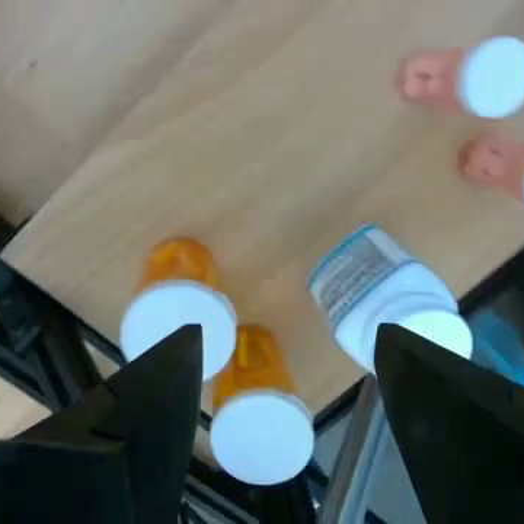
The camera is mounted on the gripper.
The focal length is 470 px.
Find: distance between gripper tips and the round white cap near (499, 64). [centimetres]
13.0 cm
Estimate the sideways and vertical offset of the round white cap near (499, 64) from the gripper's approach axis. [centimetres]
7.9 cm right and 6.6 cm up
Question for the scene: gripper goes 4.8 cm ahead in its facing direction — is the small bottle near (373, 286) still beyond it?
Yes
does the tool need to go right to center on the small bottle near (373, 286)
Yes
